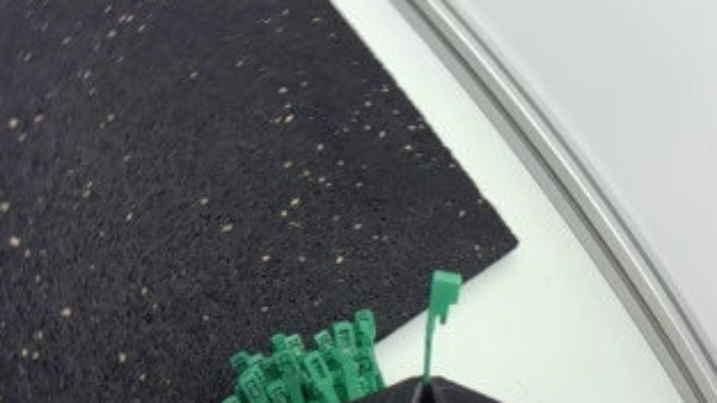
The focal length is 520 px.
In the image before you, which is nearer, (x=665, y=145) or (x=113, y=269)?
(x=113, y=269)

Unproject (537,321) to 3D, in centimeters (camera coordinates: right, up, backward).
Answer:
(14.1, -9.5, -38.8)

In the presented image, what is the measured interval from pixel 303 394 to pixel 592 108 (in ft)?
1.246

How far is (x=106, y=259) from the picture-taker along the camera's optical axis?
287mm

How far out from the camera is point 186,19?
0.404m

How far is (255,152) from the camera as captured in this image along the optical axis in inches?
14.28

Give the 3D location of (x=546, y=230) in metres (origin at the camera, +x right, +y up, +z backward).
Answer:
(0.167, -0.024, -0.443)

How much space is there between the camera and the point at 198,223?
0.321 meters

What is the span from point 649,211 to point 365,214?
27.2cm

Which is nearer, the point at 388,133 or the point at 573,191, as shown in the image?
the point at 388,133

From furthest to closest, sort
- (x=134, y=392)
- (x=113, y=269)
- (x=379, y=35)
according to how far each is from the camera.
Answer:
1. (x=379, y=35)
2. (x=113, y=269)
3. (x=134, y=392)

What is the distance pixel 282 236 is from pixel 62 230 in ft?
0.473

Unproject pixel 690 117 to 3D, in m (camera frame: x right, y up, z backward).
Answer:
(0.277, 0.078, -0.374)

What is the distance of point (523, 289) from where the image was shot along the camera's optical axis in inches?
15.70

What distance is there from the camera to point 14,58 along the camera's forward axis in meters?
0.329

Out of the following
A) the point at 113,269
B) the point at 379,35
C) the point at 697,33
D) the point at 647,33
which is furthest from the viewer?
the point at 379,35

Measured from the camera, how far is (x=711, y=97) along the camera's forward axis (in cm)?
35.2

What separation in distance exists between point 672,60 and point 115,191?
0.434 metres

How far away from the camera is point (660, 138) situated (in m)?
0.402

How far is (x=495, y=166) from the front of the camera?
0.462 meters

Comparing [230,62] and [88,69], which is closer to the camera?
[88,69]

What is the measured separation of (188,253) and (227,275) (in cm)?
2.8

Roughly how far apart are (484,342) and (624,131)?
0.778 feet
